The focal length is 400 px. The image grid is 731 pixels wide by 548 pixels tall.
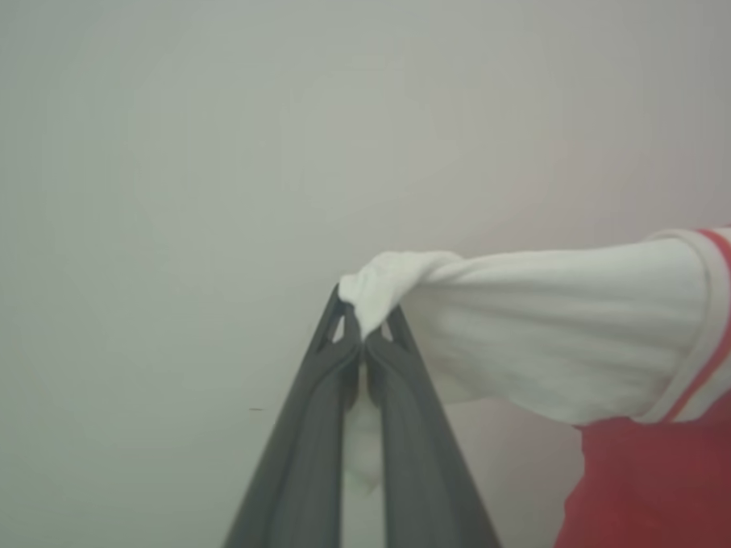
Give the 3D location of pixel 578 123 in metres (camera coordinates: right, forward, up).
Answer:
(0.157, 0.283, 0.112)

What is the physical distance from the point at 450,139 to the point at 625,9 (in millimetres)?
149

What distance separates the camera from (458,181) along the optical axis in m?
0.304

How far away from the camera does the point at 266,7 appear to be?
1.011 feet

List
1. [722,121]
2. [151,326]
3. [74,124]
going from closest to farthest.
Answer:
1. [722,121]
2. [74,124]
3. [151,326]

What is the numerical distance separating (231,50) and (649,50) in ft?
1.039

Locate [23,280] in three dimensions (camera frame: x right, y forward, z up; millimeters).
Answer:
(-316, 362, -6)

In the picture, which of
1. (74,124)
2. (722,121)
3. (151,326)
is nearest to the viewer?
(722,121)

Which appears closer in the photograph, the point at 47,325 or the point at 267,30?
the point at 267,30

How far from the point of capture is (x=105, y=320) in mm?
380

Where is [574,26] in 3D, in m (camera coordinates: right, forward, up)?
(0.148, 0.266, 0.176)

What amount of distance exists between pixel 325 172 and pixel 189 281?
162 millimetres

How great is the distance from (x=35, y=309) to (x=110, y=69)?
23.2 cm

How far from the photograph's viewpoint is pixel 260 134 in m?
0.335

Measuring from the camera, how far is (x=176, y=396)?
1.350ft

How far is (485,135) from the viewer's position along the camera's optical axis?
292 millimetres

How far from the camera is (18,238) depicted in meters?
0.351

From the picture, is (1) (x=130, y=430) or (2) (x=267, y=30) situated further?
(1) (x=130, y=430)

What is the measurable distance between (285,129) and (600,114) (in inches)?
9.70

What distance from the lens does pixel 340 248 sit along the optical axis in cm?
33.0

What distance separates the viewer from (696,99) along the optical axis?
0.272m

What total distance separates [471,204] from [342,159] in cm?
11.1
